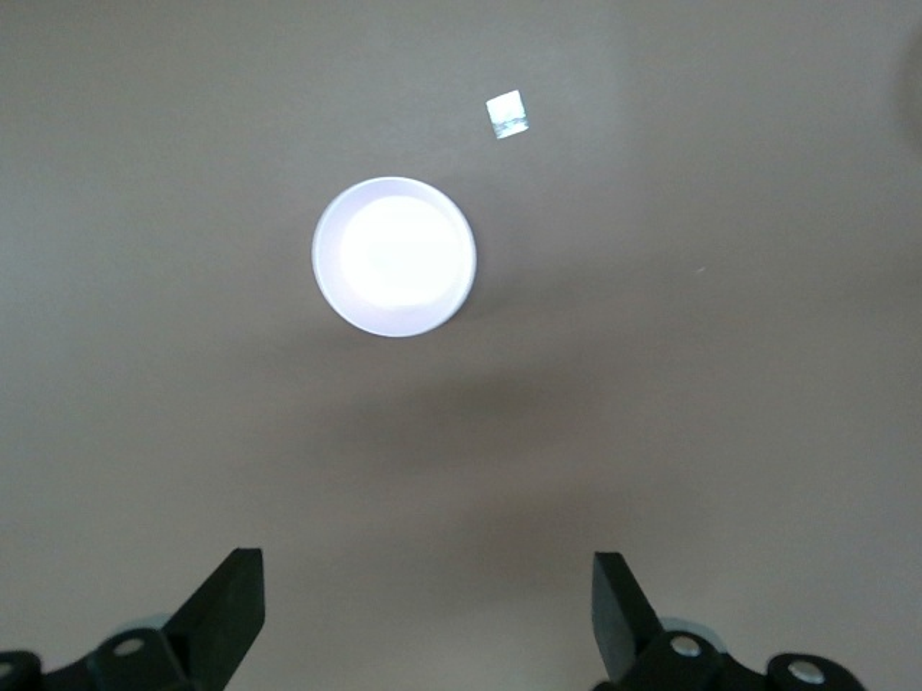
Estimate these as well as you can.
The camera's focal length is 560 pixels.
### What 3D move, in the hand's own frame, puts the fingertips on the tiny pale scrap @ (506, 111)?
Right 0.041 m, up 0.224 m, forward 0.286 m

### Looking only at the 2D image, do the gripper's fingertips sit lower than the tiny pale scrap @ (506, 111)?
Yes

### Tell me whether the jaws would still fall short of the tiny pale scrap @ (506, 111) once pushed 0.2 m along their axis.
Yes

